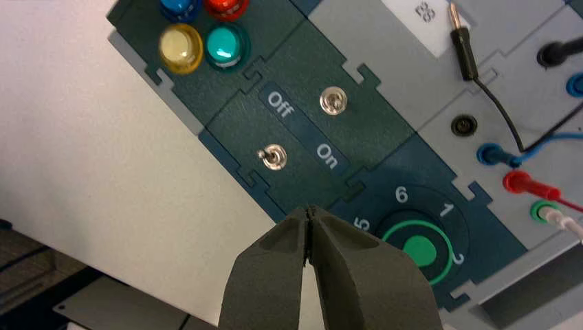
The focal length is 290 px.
**If the knob is towed to the right on screen, is it being pulled toward the bottom switch?
(A) no
(B) yes**
(A) no

**Would moving the knob rightward in the camera view bring it horizontally closer to the bottom switch?
(A) yes
(B) no**
(B) no

